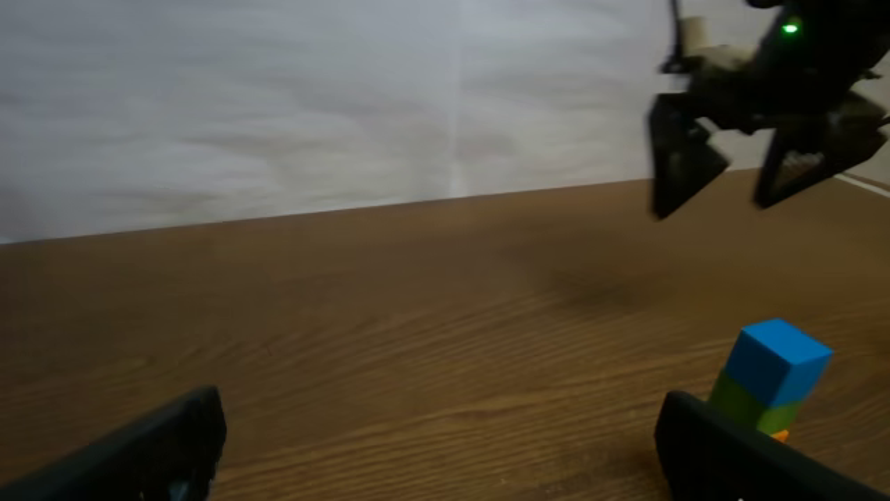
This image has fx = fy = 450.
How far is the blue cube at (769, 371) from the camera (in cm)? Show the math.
Real span ≈ 3.8 cm
Endpoints: (754, 397), (795, 329)
Span in pixels = √((795 − 754)² + (397 − 329)²) = 79 px
Distance = focal length × real span ÷ span in pixels = 450 × 3.8 ÷ 79 = 21.6 cm
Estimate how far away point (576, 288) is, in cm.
48.0
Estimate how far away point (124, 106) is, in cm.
50.5
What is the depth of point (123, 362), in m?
0.363
